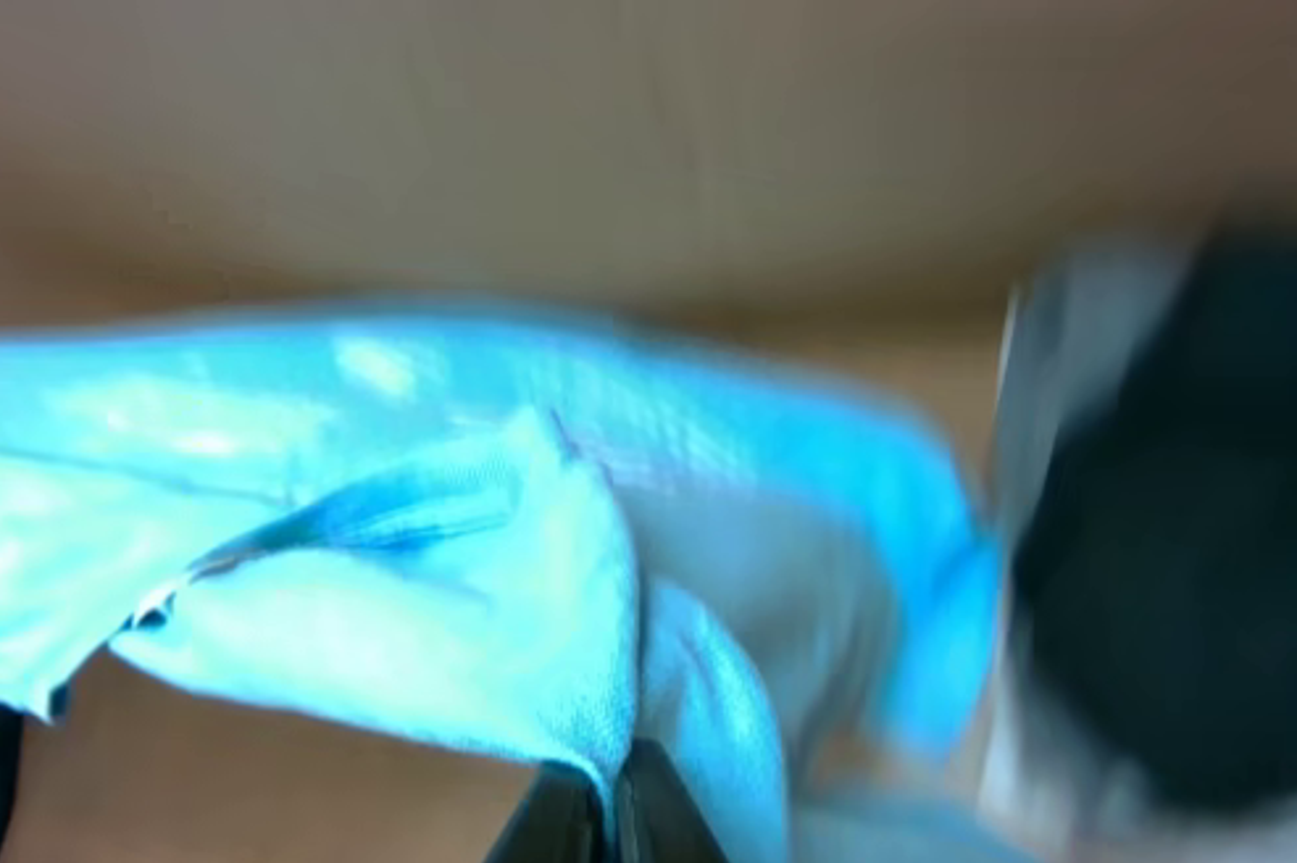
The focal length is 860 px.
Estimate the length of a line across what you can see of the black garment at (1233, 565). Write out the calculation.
Physical span ≈ 22.1 cm
Edges: (1233, 230), (1233, 806)
Span in the image = 806 - 230 = 576 px
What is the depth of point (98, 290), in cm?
63.2
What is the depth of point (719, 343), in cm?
57.3
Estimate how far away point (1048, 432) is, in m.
0.37
